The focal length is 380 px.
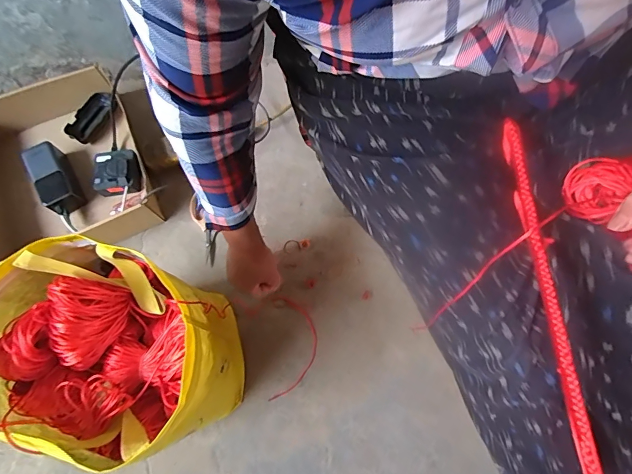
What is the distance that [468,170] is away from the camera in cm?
34.4

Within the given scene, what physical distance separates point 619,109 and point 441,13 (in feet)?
0.716

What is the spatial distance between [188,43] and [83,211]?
58.9 centimetres

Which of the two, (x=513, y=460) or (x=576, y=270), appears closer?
(x=576, y=270)

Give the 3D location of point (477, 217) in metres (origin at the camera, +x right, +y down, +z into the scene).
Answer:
(0.154, -0.018, 0.353)

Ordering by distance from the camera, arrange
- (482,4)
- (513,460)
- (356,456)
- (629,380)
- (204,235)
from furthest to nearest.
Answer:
(204,235) > (356,456) > (513,460) > (629,380) > (482,4)

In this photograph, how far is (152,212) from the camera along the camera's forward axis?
67.8cm

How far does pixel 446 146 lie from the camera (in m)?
0.338

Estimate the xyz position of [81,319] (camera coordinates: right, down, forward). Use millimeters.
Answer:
(-259, 92, 448)

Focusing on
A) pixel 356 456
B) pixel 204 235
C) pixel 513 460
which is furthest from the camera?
pixel 204 235

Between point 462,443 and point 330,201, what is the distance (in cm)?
45.4

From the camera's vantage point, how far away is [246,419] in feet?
1.975

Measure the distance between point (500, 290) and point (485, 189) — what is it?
0.333 feet

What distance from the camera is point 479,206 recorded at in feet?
1.153

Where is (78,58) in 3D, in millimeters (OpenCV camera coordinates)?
(-444, -336, 756)

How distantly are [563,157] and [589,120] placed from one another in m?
0.038

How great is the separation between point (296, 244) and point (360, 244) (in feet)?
0.385

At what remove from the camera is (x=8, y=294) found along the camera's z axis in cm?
47.3

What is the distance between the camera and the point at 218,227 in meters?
0.507

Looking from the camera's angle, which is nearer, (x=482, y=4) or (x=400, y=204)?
(x=482, y=4)

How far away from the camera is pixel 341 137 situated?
37.4 centimetres

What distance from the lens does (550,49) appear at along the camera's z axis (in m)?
0.250
